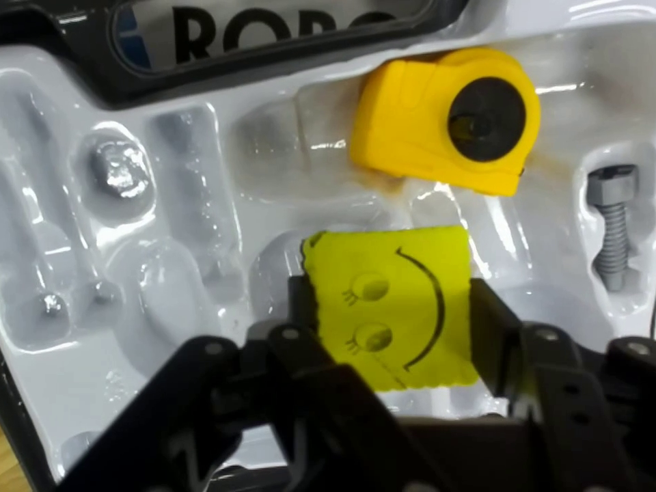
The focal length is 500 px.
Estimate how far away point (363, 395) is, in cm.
9.4
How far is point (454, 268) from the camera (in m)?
0.16
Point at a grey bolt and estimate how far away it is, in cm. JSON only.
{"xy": [612, 185], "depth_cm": 18.6}
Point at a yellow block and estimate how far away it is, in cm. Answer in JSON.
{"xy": [390, 277], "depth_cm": 15.7}
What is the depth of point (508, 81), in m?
0.18
